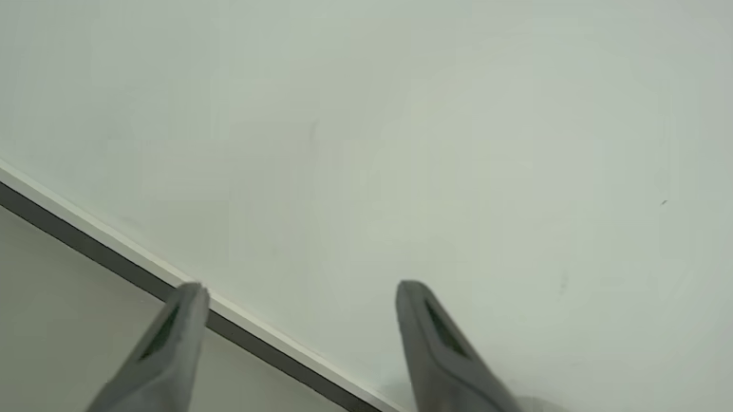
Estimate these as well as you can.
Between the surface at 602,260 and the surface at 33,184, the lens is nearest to the surface at 33,184.
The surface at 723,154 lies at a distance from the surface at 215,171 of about 63 centimetres.
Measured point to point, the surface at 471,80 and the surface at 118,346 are 57 centimetres apart.
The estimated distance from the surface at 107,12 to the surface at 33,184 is 27 centimetres.
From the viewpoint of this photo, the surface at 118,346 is 59 centimetres away.
